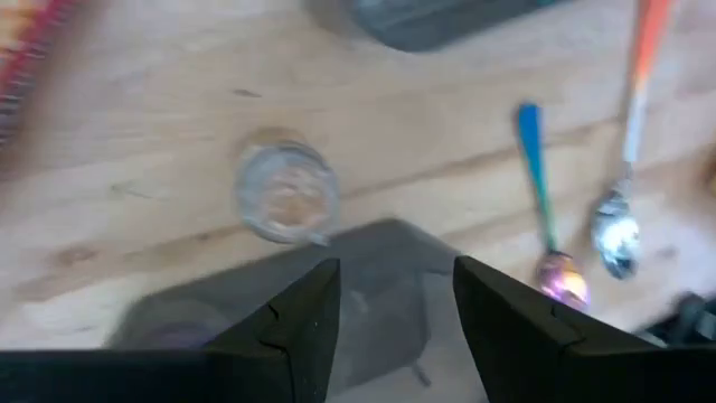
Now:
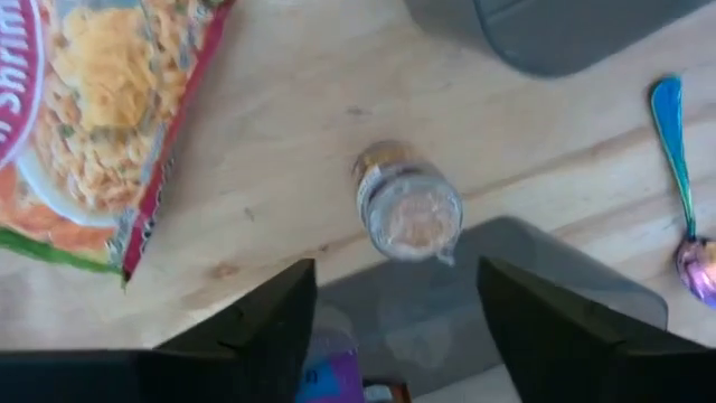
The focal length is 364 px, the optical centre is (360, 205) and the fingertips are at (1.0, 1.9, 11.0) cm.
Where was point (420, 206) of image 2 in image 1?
[293, 181]
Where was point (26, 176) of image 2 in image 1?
out of view
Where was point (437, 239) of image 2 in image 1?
[310, 217]
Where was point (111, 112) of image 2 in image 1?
out of view
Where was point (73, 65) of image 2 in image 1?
out of view
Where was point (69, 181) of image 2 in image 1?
out of view
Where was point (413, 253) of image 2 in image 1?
[285, 230]
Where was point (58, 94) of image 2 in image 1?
out of view
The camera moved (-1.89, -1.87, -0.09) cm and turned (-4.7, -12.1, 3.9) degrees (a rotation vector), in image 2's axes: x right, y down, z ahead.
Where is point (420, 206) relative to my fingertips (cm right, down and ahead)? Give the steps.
Match in image 1: (293, 181)
Lens distortion: small
Without the rotation = (293, 181) rotated by (4.7, 12.1, -3.9) degrees = (368, 153)
Parallax in y = 153 - 206 = -53 px
Pixels from centre = 153 - 205 = -52 px
Depth = (focal length · move down - pixels from centre · move ahead) / parallax = (364 · (-1.87) - (-52) · (-0.09)) / (-53) = (-680.68 - 4.68) / (-53) = -685.36 / (-53) = 12.9 cm
Right of the camera = (x - centre x) · depth / focal length = (420 - 360) · 12.9 / 364 = 2.1 cm
Down from the camera = (y - centre y) · depth / focal length = (206 - 205) · 12.9 / 364 = 0.0 cm
From the fingertips = (right, down, depth) - fingertips = (2.1, 0.0, 12.9) - (1.0, 1.9, 11.0) = (1.1, -1.9, 1.9) cm
Between the fingers? no
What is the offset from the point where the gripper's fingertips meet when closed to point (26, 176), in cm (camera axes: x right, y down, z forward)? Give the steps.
Match in image 1: out of view, so can't triangulate
Depth ≈ 11.9 cm
Right of the camera ≈ -11.1 cm
Down from the camera ≈ -1.0 cm
From the fingertips = (right, down, depth) - fingertips = (-11.1, -1.0, 11.9) - (1.0, 1.9, 11.0) = (-12.1, -2.9, 0.9) cm
Between the fingers? no
